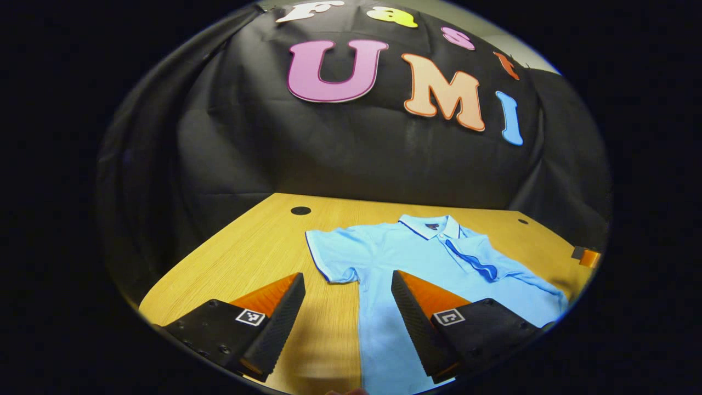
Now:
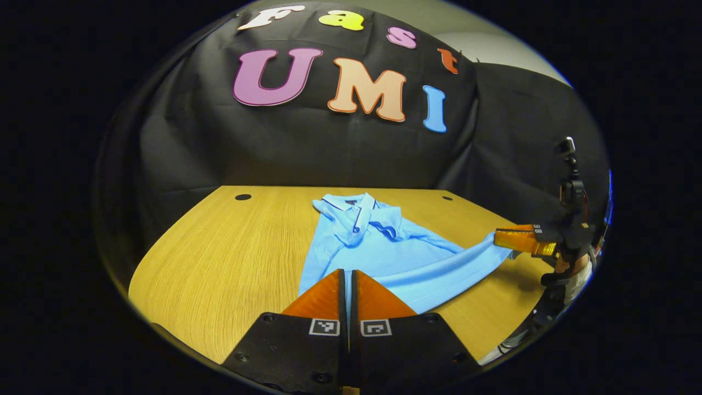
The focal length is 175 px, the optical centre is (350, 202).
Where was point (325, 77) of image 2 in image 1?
[395, 74]
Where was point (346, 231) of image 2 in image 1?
[437, 268]
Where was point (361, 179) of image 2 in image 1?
[436, 196]
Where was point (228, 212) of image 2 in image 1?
[283, 227]
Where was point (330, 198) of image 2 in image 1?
[408, 220]
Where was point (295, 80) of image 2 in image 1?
[363, 74]
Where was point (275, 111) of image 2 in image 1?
[341, 109]
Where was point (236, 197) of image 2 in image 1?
[292, 210]
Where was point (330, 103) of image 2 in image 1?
[407, 104]
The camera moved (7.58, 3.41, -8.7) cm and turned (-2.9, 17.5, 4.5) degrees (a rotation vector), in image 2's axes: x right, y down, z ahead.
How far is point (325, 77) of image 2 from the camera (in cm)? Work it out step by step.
In image 1: (395, 74)
Lens distortion: too large to triangulate
Depth ~ 47.4 cm
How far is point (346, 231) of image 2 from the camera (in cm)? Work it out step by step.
In image 1: (437, 268)
Lens distortion: too large to triangulate
Depth ~ 34.0 cm
